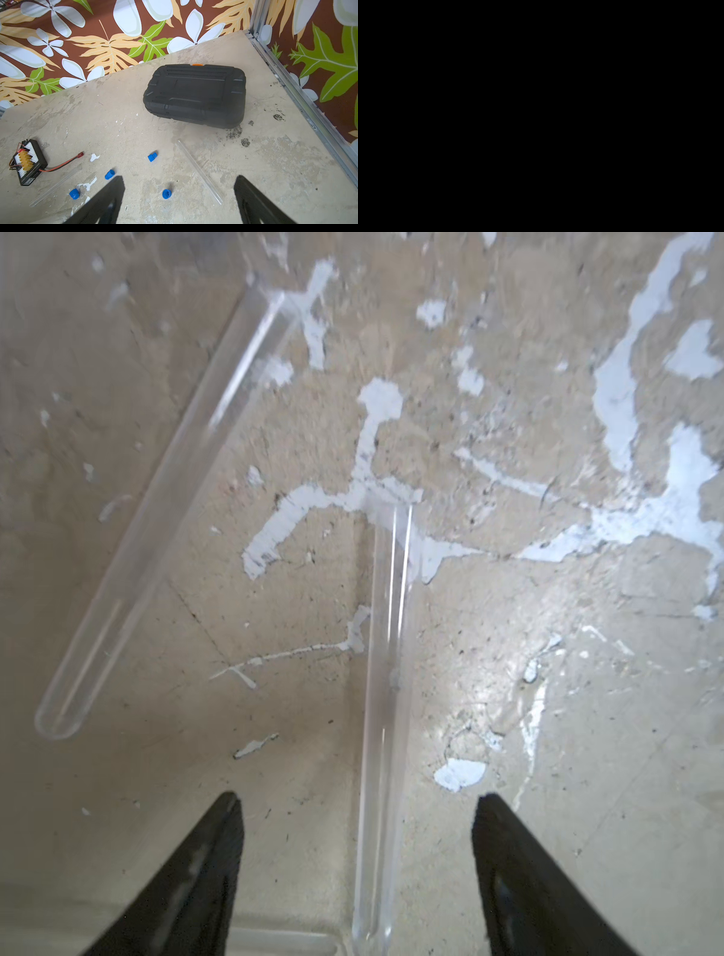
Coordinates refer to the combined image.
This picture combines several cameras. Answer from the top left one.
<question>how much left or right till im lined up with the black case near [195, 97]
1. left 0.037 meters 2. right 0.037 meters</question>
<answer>2. right 0.037 meters</answer>
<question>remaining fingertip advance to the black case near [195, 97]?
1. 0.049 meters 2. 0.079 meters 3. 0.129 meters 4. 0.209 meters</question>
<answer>4. 0.209 meters</answer>
